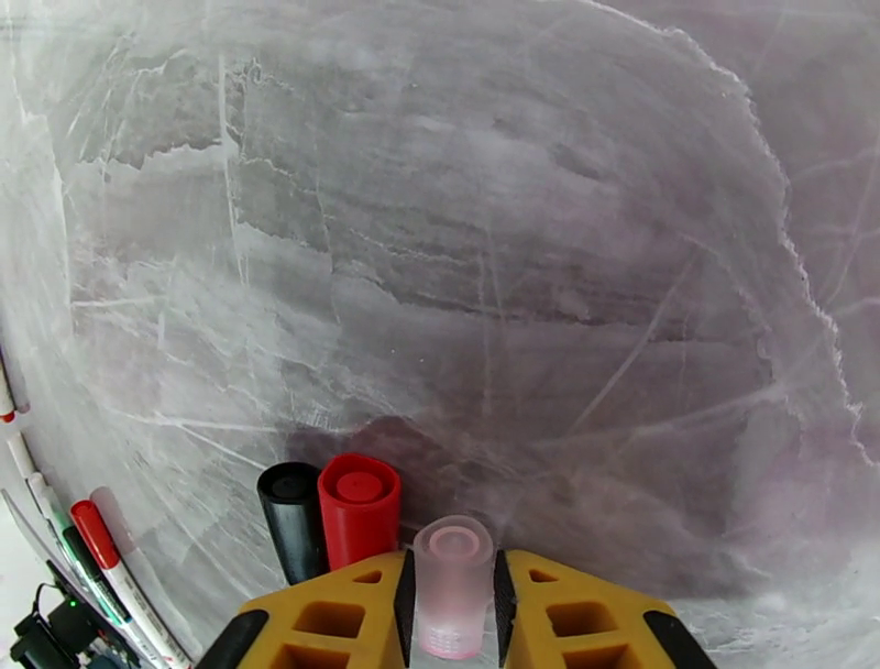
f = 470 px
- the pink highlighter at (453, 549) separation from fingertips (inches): 0.3
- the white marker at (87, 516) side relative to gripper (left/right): left
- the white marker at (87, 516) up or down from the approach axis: down
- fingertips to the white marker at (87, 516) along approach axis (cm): 4.7
